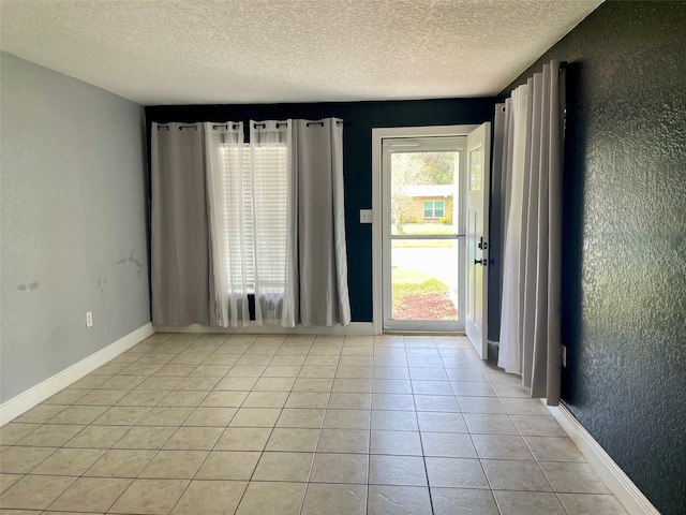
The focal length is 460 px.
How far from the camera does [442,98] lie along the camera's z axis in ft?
13.9

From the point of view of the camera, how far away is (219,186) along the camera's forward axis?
441 cm

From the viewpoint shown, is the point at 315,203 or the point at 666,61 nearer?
the point at 666,61

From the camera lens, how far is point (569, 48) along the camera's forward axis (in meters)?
2.54

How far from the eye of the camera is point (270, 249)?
4477 millimetres

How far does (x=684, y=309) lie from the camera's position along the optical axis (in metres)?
1.58

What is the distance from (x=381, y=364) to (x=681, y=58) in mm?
2789

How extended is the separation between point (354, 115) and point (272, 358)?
2.36 meters

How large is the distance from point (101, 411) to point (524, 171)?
122 inches

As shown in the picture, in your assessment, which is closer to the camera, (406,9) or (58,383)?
(406,9)

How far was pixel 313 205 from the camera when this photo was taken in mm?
4387

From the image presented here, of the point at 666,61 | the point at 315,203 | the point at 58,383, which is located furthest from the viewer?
the point at 315,203

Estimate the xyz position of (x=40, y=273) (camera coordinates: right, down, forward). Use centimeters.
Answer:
(-204, 10, 310)

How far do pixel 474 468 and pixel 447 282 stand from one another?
2.48m

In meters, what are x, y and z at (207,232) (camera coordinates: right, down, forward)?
(-1.32, -0.25, 4.48)

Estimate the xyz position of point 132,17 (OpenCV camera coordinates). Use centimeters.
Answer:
(-106, -121, 231)

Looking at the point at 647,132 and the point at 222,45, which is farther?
the point at 222,45

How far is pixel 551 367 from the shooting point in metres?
2.59

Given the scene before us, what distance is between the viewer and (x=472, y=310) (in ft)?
13.8

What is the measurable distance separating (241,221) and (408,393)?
2313mm

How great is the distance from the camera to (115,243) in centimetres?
400

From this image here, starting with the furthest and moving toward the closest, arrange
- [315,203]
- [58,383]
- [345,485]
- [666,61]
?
[315,203], [58,383], [345,485], [666,61]

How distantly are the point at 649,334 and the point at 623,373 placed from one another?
0.94 feet
